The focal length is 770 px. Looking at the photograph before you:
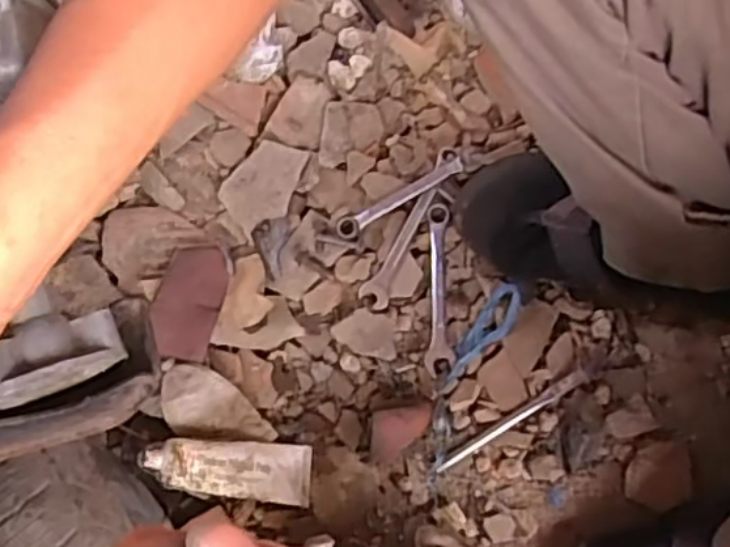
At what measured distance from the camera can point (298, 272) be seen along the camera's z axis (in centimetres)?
65.7

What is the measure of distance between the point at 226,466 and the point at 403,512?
142 mm

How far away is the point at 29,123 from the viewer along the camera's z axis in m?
0.266

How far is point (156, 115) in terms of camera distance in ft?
0.970

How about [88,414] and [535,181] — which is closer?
[88,414]

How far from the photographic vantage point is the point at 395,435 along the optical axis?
0.602 m

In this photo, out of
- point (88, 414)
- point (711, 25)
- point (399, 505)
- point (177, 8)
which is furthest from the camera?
point (399, 505)

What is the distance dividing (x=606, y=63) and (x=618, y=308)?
34.8cm

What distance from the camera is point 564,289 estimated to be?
0.659 meters

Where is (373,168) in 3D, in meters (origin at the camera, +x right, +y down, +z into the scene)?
(0.008, -0.094, 0.683)

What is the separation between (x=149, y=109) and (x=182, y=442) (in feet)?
1.126

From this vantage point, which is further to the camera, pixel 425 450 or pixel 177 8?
pixel 425 450

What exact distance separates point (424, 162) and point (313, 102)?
0.119m

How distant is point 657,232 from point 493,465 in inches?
8.86

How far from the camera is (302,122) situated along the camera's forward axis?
68.6 cm

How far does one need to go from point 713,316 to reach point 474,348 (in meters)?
0.203

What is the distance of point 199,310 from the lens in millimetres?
616

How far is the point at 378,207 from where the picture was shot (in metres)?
0.657

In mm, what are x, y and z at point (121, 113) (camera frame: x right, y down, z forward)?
(-92, -61, 284)

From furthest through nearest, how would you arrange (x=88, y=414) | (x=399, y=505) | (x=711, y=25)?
(x=399, y=505), (x=88, y=414), (x=711, y=25)

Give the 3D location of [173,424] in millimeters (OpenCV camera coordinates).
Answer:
(-149, 117, 595)

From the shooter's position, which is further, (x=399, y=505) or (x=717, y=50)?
(x=399, y=505)

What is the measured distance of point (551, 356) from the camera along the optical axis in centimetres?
63.8
